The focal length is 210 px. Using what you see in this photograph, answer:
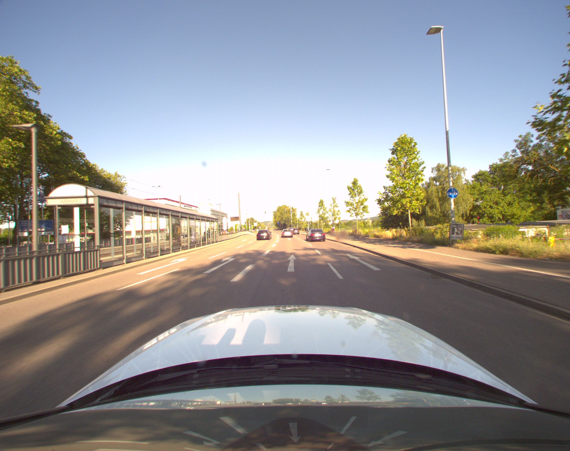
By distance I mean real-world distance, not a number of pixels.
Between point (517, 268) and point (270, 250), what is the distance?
11.7 m

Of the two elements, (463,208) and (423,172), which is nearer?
(423,172)

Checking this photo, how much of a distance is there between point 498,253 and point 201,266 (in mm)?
12122

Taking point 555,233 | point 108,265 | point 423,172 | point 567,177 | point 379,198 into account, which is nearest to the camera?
point 567,177

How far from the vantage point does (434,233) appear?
1527 centimetres

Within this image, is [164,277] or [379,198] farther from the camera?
[379,198]

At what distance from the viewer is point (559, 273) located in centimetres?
532

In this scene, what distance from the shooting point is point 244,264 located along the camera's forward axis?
9435 millimetres

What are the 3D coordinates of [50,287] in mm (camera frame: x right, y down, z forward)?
(-6514, 1688, 5822)

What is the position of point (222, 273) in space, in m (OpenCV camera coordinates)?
(-2.32, 1.71, 7.48)

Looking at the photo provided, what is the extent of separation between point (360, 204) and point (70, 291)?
29.2m

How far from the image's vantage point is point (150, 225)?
11705 millimetres

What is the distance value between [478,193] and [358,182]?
3998cm

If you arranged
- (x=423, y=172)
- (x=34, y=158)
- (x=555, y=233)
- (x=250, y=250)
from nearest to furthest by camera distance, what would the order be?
(x=34, y=158) < (x=250, y=250) < (x=423, y=172) < (x=555, y=233)

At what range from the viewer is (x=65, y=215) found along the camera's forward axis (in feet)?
115

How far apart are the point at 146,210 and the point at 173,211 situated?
294 centimetres

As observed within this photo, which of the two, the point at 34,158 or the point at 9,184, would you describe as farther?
the point at 9,184

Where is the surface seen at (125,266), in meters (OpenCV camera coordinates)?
(-6.90, 1.75, 8.99)

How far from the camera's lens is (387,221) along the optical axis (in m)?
72.8

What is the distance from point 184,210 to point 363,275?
1445 centimetres

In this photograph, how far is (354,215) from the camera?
30781 mm

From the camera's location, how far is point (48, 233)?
29455 mm

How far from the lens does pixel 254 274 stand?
7222 millimetres
